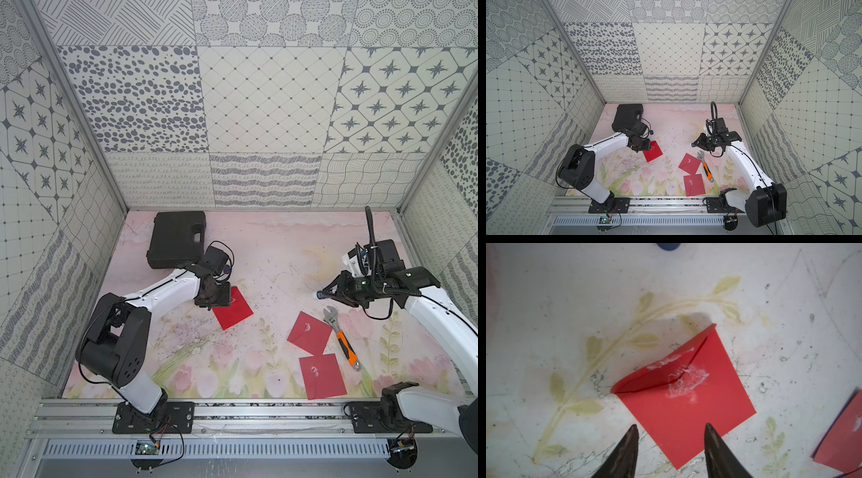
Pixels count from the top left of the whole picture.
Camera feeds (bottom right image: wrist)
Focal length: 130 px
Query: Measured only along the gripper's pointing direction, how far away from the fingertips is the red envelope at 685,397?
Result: 4.0 cm
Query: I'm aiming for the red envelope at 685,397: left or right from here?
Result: right
